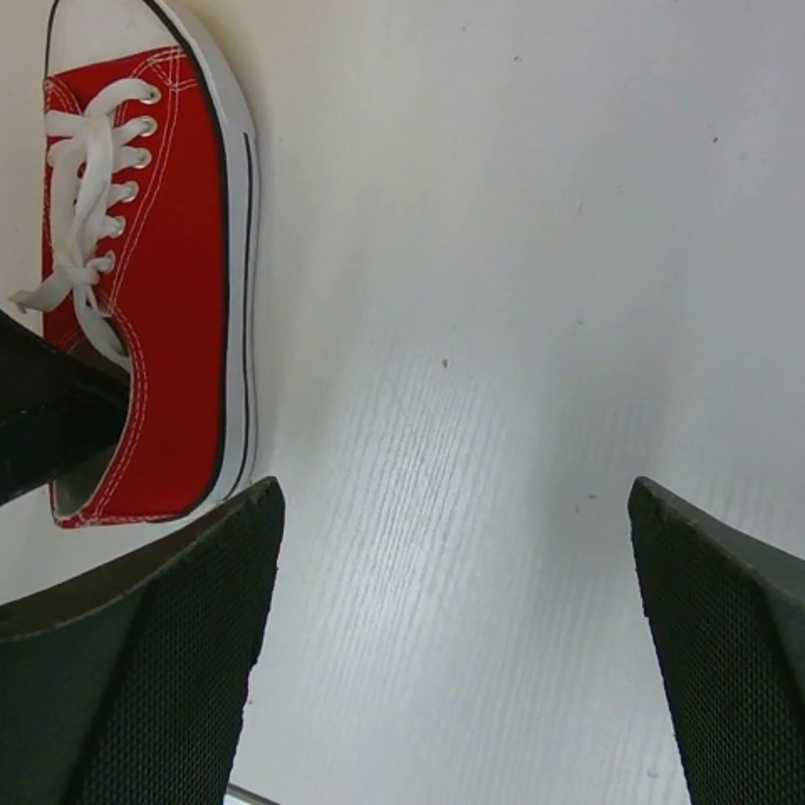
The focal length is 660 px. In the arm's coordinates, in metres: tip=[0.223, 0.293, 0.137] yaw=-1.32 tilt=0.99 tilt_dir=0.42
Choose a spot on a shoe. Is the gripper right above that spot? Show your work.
Shoe: at (150, 213)
Going straight down, the gripper lands at: (529, 485)
Offset right in the image ≈ -0.143 m
Offset up in the image ≈ 0.109 m
Image right, in the arm's axes = (cos(yaw), sin(yaw)) = (cos(-1.32), sin(-1.32)) = (0.248, -0.969)
Image up, in the arm's axes = (-sin(yaw), cos(yaw)) = (0.969, 0.248)
Move = offset right * image right + offset up * image up = -0.143 * (0.248, -0.969) + 0.109 * (0.969, 0.248) = (0.070, 0.166) m
New position = tip + move = (0.223, 0.293) + (0.070, 0.166) = (0.293, 0.459) m
Distance to move = sqrt(0.070^2 + 0.166^2) = 0.180 m
Lined up (within 0.02 m)? 0.180 >= 0.02, so no
